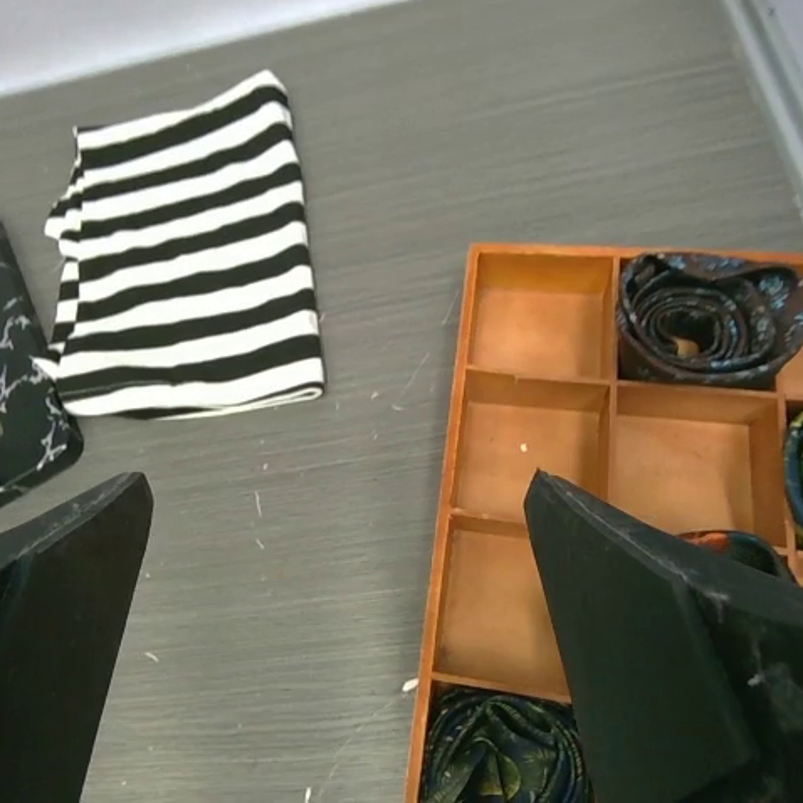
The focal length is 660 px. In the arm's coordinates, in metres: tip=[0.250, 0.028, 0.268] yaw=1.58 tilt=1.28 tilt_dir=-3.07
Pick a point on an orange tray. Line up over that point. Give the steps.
Orange tray: pixel (684, 457)
Going straight down, the gripper lands at: (425, 599)
Error right in the image ~ 0.153 m
Error up in the image ~ 0.082 m
Image right, in the arm's axes = (cos(yaw), sin(yaw)) = (cos(1.58), sin(1.58)) = (-0.009, 1.000)
Image up, in the arm's axes = (-sin(yaw), cos(yaw)) = (-1.000, -0.009)
Move = error right * image right + error up * image up = 0.153 * (-0.009, 1.000) + 0.082 * (-1.000, -0.009) = (-0.083, 0.152) m
Goal = tip + move = (0.250, 0.028) + (-0.083, 0.152) = (0.167, 0.180) m
Length of the move = sqrt((-0.083)**2 + 0.152**2) = 0.173 m
Lined up to begin with (within 0.02 m)? 0.173 >= 0.02, so no
